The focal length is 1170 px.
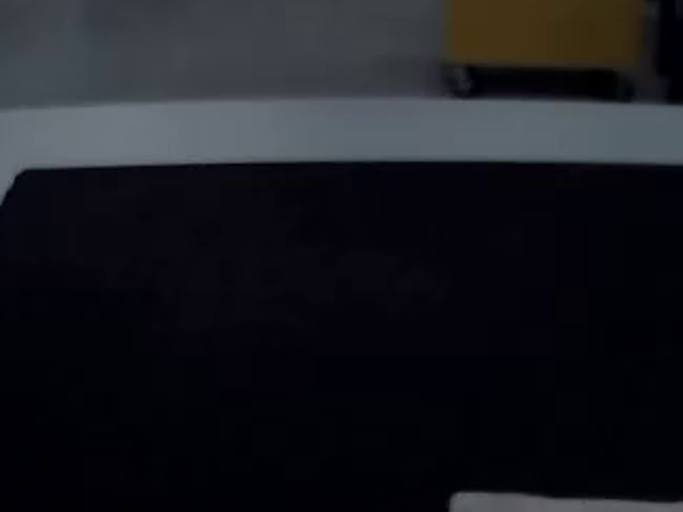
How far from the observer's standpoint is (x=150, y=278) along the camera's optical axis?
2.273ft

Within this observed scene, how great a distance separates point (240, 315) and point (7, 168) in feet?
1.13

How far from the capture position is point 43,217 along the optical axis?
2.610 ft

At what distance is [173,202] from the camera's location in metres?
0.81

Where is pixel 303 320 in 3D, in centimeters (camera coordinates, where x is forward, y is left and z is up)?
(64.2, 2.1, -3.5)

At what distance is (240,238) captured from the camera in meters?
0.76

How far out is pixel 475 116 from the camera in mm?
1029

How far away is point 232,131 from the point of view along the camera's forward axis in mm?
979

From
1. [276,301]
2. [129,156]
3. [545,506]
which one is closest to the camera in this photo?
[545,506]

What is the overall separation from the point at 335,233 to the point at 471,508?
1.034 feet

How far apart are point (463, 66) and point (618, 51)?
485mm

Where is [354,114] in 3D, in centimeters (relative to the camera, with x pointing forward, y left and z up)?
(103.5, -1.1, 12.7)

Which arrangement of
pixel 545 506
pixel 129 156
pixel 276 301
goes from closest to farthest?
pixel 545 506 < pixel 276 301 < pixel 129 156

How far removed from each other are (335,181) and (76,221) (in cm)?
19.6

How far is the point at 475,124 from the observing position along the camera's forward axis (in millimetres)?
1010

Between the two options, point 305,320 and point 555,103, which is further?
point 555,103

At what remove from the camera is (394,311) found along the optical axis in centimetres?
65.4

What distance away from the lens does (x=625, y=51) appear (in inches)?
134.70

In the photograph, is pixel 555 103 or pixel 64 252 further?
pixel 555 103

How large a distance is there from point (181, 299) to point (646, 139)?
19.59 inches

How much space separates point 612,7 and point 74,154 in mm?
2739

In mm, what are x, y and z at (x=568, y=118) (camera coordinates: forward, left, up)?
(1039, -207, 128)

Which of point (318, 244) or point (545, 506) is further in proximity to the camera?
point (318, 244)
